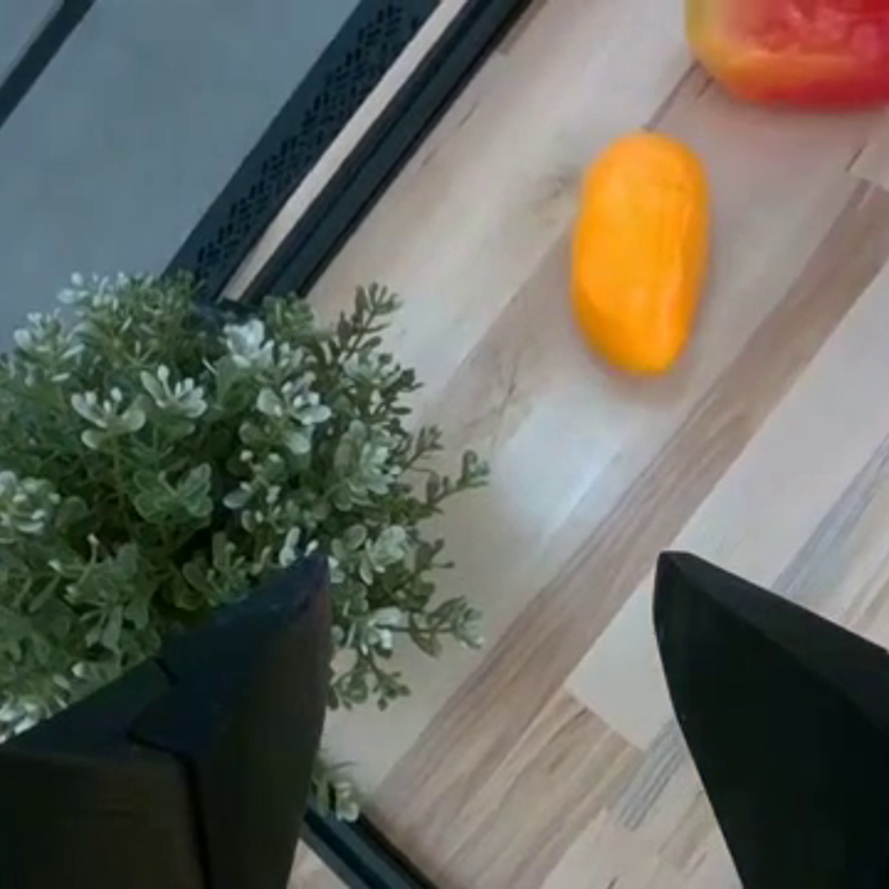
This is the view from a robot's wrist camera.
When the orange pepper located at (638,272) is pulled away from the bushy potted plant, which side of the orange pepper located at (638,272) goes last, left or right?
left

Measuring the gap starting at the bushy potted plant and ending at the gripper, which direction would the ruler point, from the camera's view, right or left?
right

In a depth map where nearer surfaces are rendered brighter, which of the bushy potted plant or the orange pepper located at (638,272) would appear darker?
the orange pepper

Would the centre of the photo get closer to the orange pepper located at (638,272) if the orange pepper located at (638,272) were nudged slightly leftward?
yes

